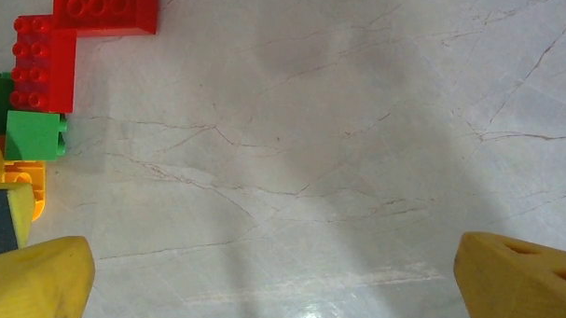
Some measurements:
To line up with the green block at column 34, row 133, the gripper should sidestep left.
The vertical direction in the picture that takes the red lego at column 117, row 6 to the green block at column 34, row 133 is down.
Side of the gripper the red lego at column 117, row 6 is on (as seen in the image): left
